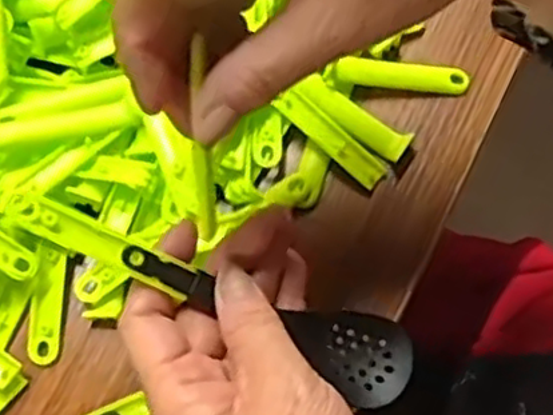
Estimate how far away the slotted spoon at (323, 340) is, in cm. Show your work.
Edge pixels: (35, 196), (400, 398)
Real size across the line of sight: about 17.0 cm
Size in the image = sqrt((400 - 35)^2 + (398 - 196)^2) = 417 px
Focal length: about 830 px
Depth = focal length * real size / size in the image = 830 * 17.0 / 417 = 33.8 cm
